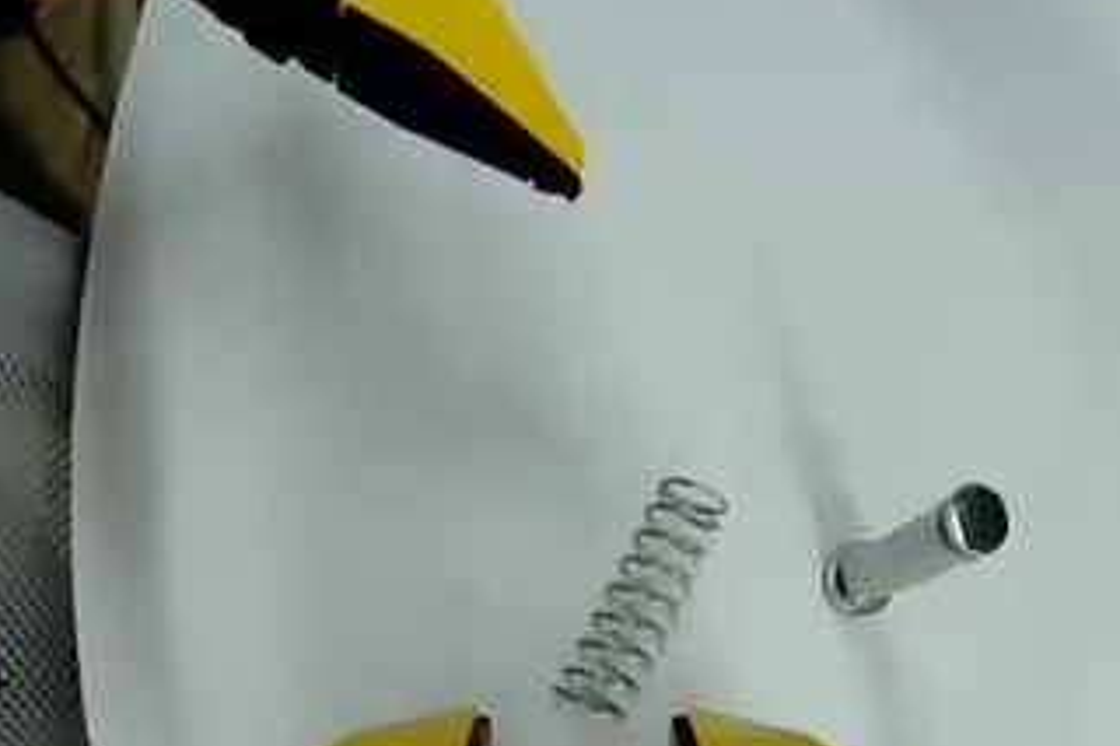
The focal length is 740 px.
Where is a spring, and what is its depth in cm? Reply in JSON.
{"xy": [645, 597], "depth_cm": 15.0}
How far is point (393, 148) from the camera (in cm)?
20.4
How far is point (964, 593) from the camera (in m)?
0.146
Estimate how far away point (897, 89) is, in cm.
20.9
